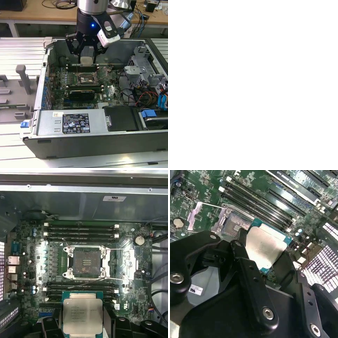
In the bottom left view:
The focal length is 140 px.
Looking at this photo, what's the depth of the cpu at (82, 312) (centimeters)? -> 14.4 centimeters
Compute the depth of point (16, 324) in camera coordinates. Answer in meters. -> 0.096 meters
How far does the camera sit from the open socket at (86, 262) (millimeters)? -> 302 millimeters
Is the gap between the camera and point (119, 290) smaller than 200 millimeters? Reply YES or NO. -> NO
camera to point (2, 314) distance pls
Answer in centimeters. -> 22.4 centimeters
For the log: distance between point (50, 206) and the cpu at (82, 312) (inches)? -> 7.0 inches
